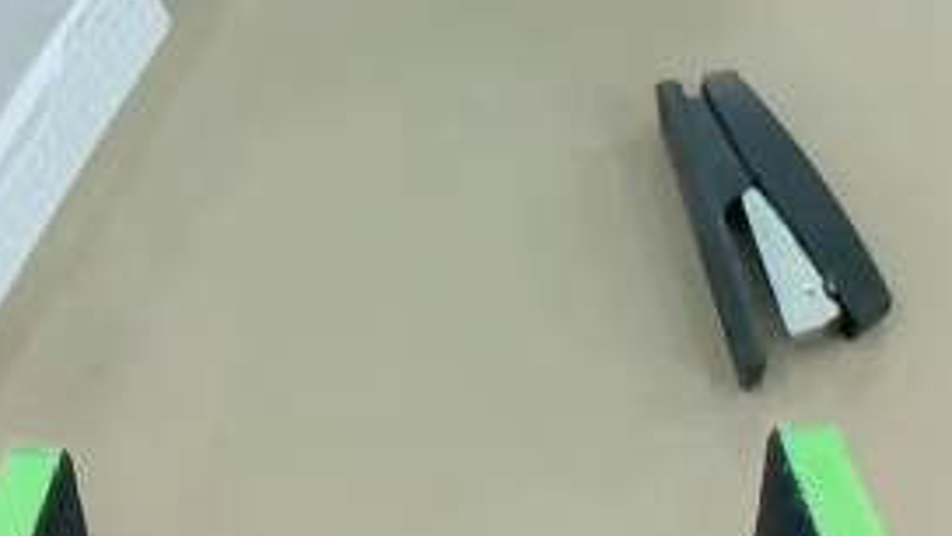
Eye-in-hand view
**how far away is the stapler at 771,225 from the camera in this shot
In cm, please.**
About 45.8 cm.

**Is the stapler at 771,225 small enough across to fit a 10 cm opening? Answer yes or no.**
Yes.

